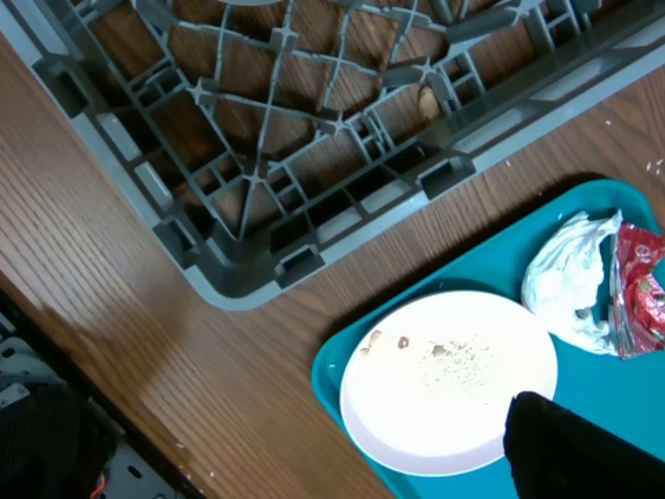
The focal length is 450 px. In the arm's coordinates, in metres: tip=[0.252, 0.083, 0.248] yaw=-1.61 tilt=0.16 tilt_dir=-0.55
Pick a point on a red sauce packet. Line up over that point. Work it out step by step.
Red sauce packet: at (644, 320)
Going straight down, the gripper lands at: (266, 191)
Offset right in the image ≈ 0.316 m
Offset up in the image ≈ -0.108 m
Image right, in the arm's axes = (cos(yaw), sin(yaw)) = (cos(-1.61), sin(-1.61)) = (-0.039, -0.999)
Image up, in the arm's axes = (-sin(yaw), cos(yaw)) = (0.999, -0.039)
Move = offset right × image right + offset up × image up = 0.316 × (-0.039, -0.999) + (-0.108) × (0.999, -0.039) = (-0.120, -0.311) m
Goal = tip + move = (0.252, 0.083) + (-0.120, -0.311) = (0.132, -0.228) m
Distance to move = √((-0.120)² + (-0.311)²) = 0.333 m
Lined up before the move (within 0.02 m)? 0.333 ≥ 0.02, so no
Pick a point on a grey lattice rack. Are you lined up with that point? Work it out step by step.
Grey lattice rack: at (241, 262)
Going straight down, the gripper lands at: (266, 191)
Offset right in the image ≈ -0.016 m
Offset up in the image ≈ -0.040 m
Image right, in the arm's axes = (cos(yaw), sin(yaw)) = (cos(-1.61), sin(-1.61)) = (-0.039, -0.999)
Image up, in the arm's axes = (-sin(yaw), cos(yaw)) = (0.999, -0.039)
Move = offset right × image right + offset up × image up = -0.016 × (-0.039, -0.999) + (-0.040) × (0.999, -0.039) = (-0.039, 0.018) m
Goal = tip + move = (0.252, 0.083) + (-0.039, 0.018) = (0.213, 0.101) m
Distance to move = √((-0.039)² + 0.018²) = 0.043 m
Lined up (within 0.02 m)? 0.043 ≥ 0.02, so no
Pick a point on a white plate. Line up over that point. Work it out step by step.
White plate: at (426, 427)
Going straight down, the gripper lands at: (266, 191)
Offset right in the image ≈ 0.145 m
Offset up in the image ≈ -0.218 m
Image right, in the arm's axes = (cos(yaw), sin(yaw)) = (cos(-1.61), sin(-1.61)) = (-0.039, -0.999)
Image up, in the arm's axes = (-sin(yaw), cos(yaw)) = (0.999, -0.039)
Move = offset right × image right + offset up × image up = 0.145 × (-0.039, -0.999) + (-0.218) × (0.999, -0.039) = (-0.223, -0.136) m
Goal = tip + move = (0.252, 0.083) + (-0.223, -0.136) = (0.029, -0.053) m
Distance to move = √((-0.223)² + (-0.136)²) = 0.261 m
Lined up before the move (within 0.02 m)? 0.261 ≥ 0.02, so no
